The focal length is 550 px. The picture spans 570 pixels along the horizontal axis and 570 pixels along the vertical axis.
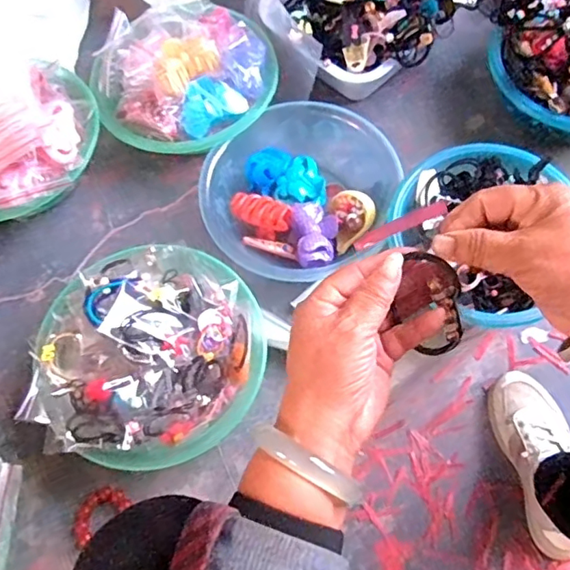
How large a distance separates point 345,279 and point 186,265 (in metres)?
0.32

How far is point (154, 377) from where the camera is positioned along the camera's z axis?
22.27 inches

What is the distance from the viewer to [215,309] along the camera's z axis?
59.1 centimetres

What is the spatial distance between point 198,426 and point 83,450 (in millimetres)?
113

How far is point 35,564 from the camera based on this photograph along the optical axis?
1.918ft

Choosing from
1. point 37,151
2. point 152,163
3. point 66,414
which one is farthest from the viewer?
point 152,163

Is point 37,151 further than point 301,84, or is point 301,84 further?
point 301,84

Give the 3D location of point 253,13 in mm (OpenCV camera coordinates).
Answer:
(-43, -375, 769)

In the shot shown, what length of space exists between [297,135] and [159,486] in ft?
1.52

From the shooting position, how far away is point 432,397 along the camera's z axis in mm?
792

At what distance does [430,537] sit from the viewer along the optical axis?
0.72 m

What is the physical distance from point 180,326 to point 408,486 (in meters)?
0.41

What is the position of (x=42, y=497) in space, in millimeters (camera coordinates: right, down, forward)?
(-266, 233, 616)

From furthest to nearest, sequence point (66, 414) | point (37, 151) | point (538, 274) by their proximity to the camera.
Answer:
1. point (37, 151)
2. point (66, 414)
3. point (538, 274)

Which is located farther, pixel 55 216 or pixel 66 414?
pixel 55 216

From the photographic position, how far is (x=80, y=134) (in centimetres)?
69.6

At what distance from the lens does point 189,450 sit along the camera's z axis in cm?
56.3

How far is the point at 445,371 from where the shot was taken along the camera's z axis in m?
0.80

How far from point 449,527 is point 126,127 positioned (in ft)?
2.21

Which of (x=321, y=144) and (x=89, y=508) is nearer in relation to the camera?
(x=89, y=508)

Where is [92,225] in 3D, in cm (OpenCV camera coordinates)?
(-24.5, -7.6, 72.2)

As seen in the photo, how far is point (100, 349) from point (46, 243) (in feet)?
0.69

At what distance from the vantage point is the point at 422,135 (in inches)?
30.14
